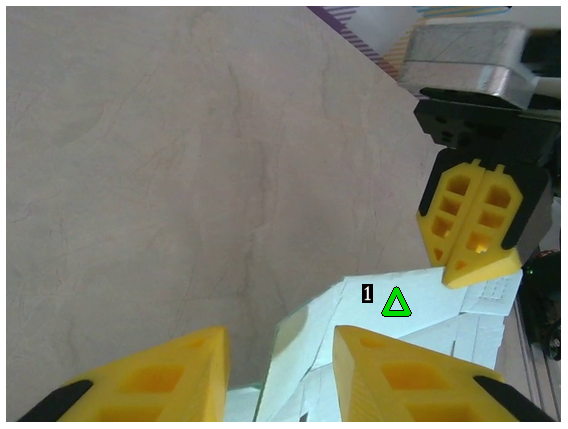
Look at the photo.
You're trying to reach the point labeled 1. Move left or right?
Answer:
right
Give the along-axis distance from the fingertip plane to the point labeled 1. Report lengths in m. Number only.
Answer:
0.051
